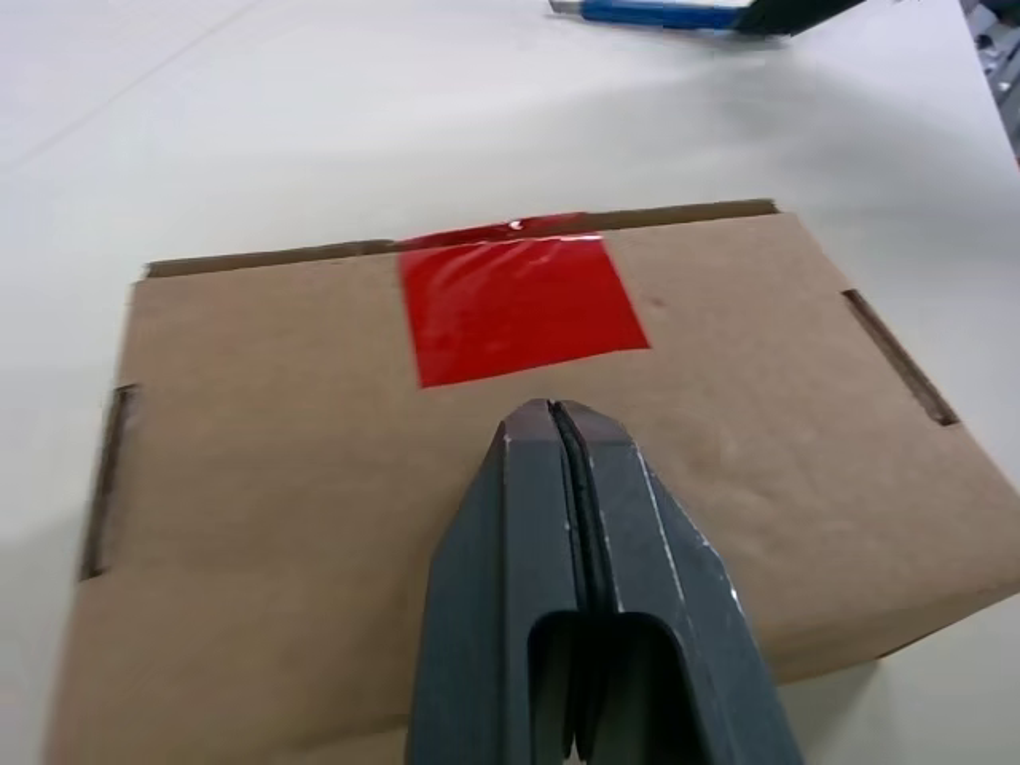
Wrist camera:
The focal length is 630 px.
Tell me the distance from the viewpoint to the tape. Roughly is fine. Reply in plain English.
Estimated at 5 in.

